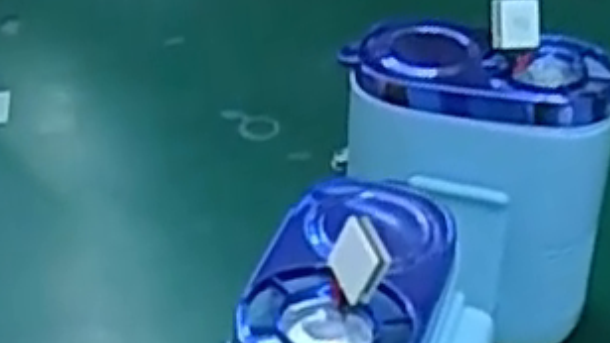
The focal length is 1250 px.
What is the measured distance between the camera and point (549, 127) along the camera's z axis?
308mm

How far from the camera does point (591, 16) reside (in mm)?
536

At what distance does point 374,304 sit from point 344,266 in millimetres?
12

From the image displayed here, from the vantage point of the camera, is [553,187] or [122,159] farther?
[122,159]

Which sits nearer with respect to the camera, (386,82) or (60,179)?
(386,82)

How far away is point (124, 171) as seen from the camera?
0.42 metres

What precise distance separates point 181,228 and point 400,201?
0.13m

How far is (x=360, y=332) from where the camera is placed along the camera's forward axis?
248mm

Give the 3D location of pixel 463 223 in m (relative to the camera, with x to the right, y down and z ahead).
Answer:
(0.040, 0.013, 0.322)

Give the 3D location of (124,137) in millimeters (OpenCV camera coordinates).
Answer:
(-64, -12, 440)

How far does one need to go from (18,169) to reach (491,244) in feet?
0.58

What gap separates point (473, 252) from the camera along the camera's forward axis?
328mm

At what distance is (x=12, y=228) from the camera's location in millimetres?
393

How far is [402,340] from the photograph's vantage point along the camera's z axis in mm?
245

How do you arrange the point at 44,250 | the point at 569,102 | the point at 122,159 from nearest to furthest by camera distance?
the point at 569,102, the point at 44,250, the point at 122,159

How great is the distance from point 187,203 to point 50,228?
4.5 centimetres

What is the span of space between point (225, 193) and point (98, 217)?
0.04 meters

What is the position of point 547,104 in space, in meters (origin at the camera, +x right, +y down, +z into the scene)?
(0.060, -0.017, 0.313)

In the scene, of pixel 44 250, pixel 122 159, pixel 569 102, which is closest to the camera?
pixel 569 102

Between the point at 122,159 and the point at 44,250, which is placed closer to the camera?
the point at 44,250

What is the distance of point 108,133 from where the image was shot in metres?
0.44

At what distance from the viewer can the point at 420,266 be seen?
0.26 meters
